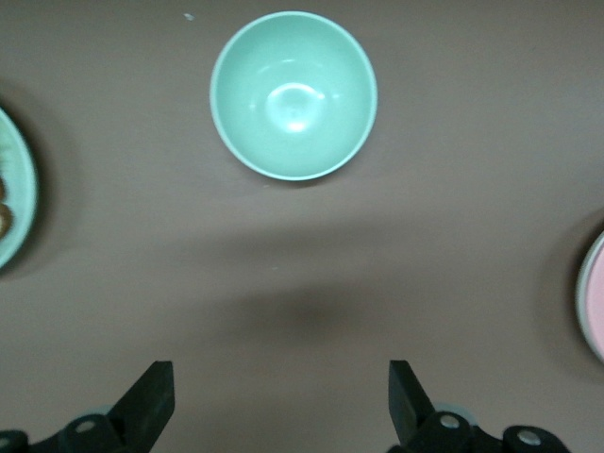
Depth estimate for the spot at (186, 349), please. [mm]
373 millimetres.
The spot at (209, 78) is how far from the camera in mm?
345 millimetres.
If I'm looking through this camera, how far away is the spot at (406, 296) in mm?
376 millimetres.
